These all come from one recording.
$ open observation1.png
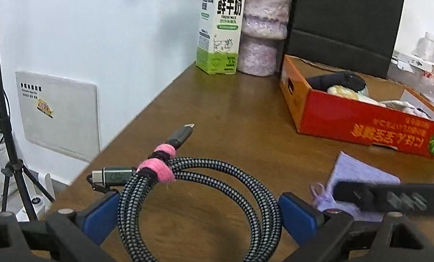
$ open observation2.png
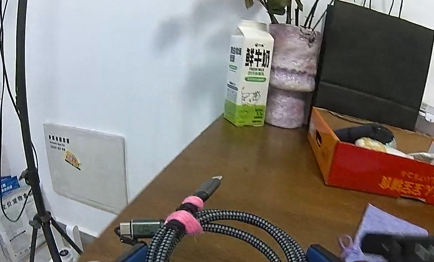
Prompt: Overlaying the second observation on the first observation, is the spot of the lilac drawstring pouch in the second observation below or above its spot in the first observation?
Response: below

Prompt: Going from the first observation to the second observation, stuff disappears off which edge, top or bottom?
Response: bottom

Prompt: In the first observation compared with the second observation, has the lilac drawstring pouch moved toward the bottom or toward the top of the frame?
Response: toward the top

